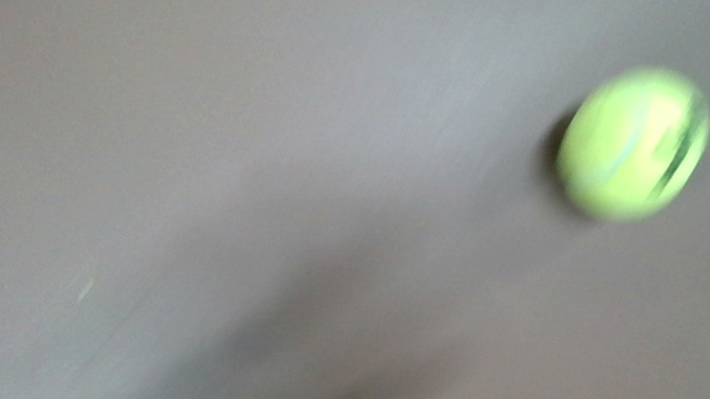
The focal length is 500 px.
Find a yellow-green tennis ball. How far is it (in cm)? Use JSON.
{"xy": [634, 140], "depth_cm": 23.7}
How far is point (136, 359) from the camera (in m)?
0.309
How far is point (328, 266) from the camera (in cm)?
30.3
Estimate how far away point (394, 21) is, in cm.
27.9
